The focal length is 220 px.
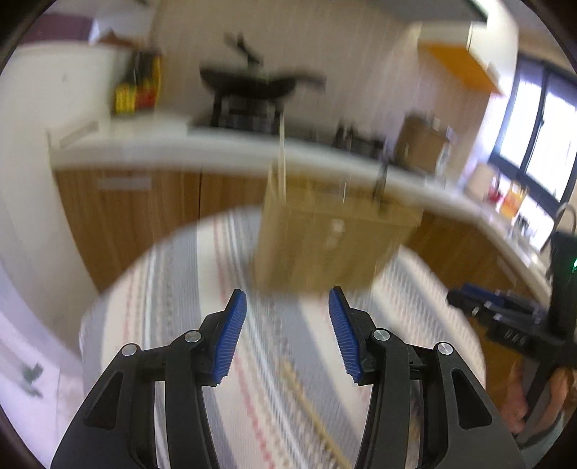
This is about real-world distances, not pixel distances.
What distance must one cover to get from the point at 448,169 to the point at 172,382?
5.318ft

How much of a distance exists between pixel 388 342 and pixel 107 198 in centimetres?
55.3

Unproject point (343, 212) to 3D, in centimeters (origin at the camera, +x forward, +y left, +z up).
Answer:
(20.6, -5.3, 2.5)

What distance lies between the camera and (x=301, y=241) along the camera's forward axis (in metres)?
0.22

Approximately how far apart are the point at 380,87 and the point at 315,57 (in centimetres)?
36.6

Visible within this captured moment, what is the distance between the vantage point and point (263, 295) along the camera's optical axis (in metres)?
0.28

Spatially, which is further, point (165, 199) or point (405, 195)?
point (405, 195)

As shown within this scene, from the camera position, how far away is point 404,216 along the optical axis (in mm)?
268

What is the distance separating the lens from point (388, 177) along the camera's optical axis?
52.0 centimetres

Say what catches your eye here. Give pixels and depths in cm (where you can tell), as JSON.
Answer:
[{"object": "wok", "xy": [252, 87], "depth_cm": 46.7}, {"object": "tan utensil holder", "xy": [325, 245], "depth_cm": 23.3}, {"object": "kitchen counter", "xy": [234, 155], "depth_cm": 38.7}, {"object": "striped cloth", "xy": [180, 325], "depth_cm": 22.1}, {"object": "pale chopstick", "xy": [282, 159]}]

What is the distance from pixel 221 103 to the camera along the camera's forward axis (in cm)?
58.0

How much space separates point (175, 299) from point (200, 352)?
0.21 metres

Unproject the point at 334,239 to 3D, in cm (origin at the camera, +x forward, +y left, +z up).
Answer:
(22.8, -4.8, 0.0)

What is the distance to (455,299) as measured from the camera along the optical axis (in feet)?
0.55

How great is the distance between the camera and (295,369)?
0.22m

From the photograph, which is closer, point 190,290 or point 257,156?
point 190,290

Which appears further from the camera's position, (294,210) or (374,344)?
(294,210)

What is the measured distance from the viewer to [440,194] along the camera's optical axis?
60.9 centimetres
